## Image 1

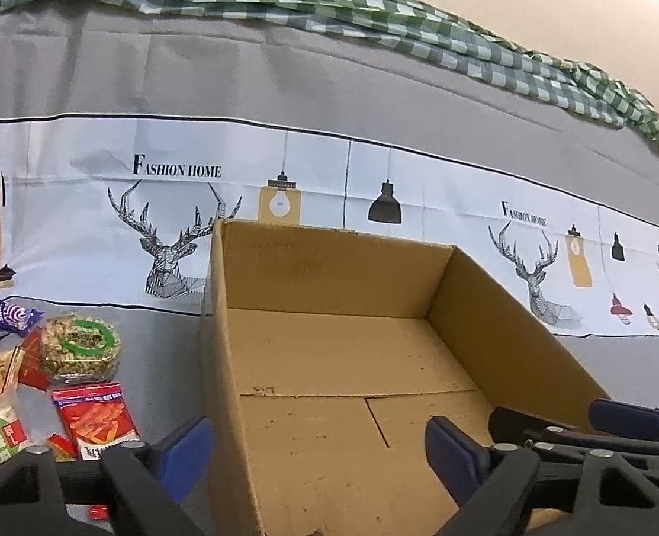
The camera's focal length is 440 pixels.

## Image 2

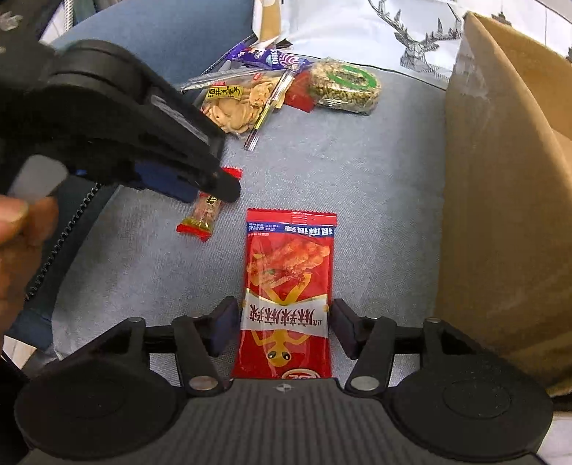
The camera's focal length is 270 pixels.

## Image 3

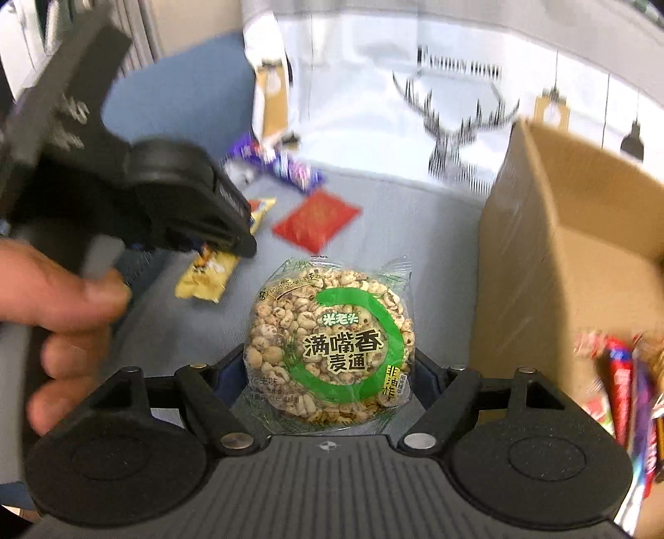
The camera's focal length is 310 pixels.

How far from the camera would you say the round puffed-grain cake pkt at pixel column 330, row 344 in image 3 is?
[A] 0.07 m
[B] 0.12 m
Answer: B
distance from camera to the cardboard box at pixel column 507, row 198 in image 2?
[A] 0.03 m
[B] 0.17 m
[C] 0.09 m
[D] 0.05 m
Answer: C
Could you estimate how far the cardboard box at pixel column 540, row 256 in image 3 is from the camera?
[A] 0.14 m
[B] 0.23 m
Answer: A
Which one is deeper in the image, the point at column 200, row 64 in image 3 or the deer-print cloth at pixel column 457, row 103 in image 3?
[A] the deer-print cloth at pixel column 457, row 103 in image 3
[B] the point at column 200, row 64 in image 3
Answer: A
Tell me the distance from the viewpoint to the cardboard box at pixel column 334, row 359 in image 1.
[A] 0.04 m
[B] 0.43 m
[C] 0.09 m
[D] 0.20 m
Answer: B
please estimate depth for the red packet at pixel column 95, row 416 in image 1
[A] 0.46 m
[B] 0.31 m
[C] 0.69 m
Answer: B
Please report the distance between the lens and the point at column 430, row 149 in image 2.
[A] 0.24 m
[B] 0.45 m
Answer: A
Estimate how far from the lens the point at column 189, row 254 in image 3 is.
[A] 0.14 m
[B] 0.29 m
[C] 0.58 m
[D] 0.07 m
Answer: B
